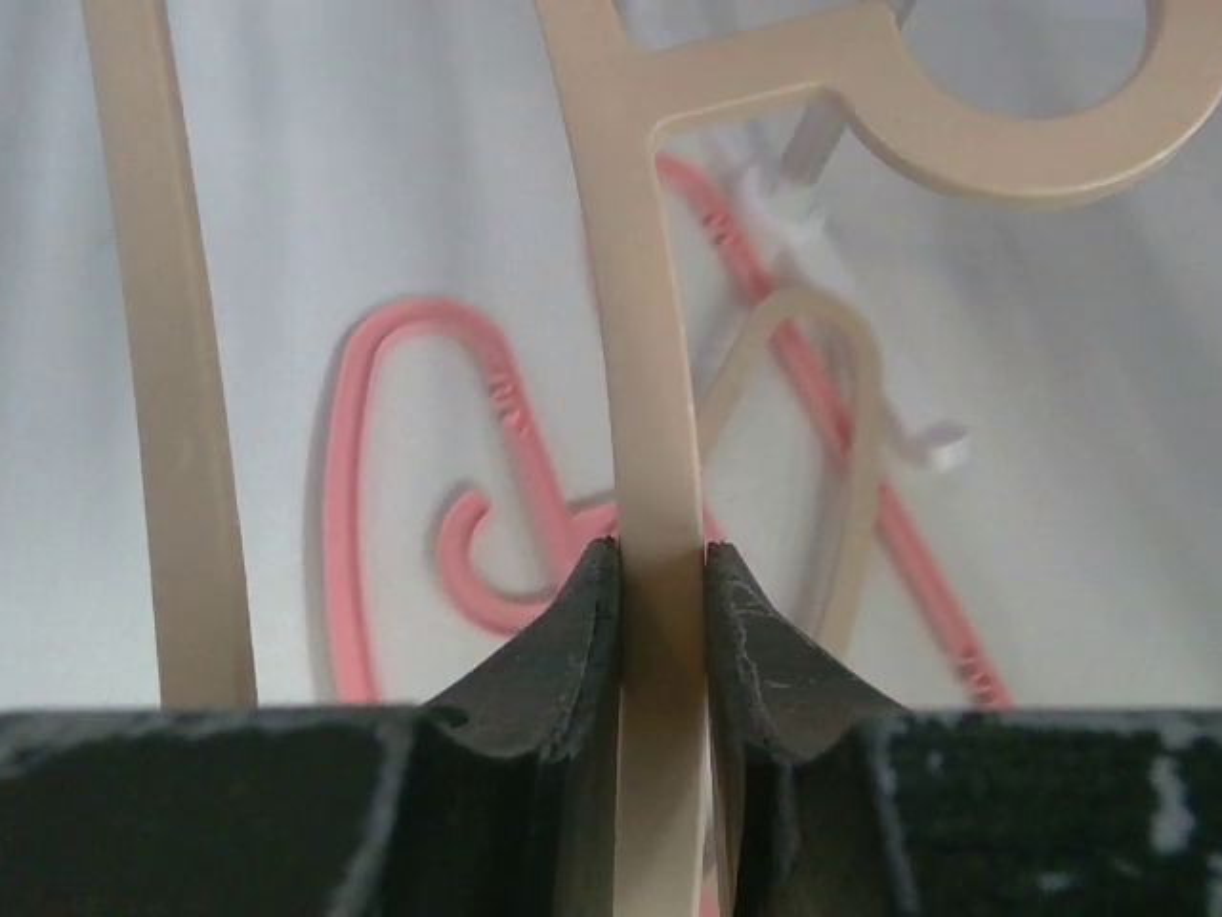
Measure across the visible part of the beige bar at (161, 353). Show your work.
Actual size ≈ 1.6 cm
Edge pixels: (130, 357), (215, 347)
Size in the image = sqrt((215 - 130)^2 + (357 - 347)^2) = 86 px
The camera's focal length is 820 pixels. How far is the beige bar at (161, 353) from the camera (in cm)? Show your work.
Depth = focal length * actual size / size in the image = 820 * 1.6 / 86 = 15.3 cm
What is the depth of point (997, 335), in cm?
52.4
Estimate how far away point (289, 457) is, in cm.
37.5
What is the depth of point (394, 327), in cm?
41.5
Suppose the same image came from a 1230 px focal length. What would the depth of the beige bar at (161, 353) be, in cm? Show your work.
Depth = focal length * actual size / size in the image = 1230 * 1.6 / 86 = 22.9 cm
